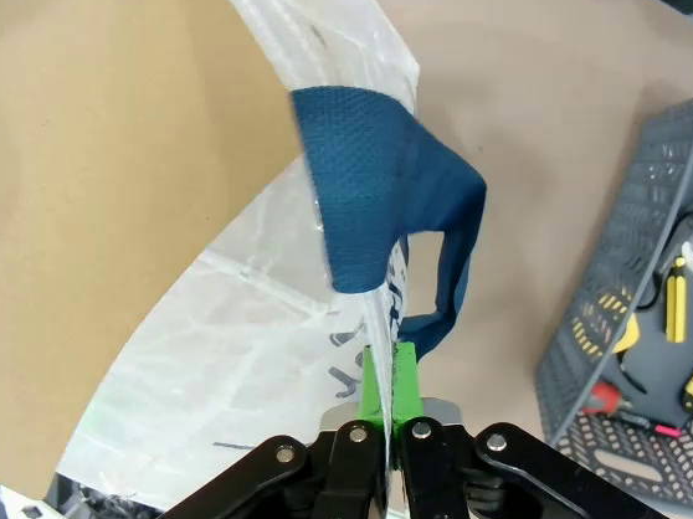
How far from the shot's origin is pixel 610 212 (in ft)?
1.151

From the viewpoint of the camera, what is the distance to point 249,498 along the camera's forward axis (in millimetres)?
86

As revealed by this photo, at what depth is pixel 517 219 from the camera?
0.378 m

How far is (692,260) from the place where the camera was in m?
0.321

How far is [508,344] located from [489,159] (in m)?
0.167

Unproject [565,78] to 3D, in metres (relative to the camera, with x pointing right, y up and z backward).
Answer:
(0.195, 0.162, -0.349)

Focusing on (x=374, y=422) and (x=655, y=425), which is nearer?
(x=374, y=422)

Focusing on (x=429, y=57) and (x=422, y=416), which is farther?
(x=429, y=57)

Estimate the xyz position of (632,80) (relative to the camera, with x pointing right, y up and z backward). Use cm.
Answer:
(25.9, 16.4, -33.0)

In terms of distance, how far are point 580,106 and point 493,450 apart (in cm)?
35.8

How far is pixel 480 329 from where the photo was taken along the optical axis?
399 millimetres

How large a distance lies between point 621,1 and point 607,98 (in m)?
0.101

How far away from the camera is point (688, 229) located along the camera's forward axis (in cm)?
31.0

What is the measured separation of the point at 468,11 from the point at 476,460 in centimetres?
39.3

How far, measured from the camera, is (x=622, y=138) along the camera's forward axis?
13.38 inches

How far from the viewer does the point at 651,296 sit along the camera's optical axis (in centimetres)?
33.5
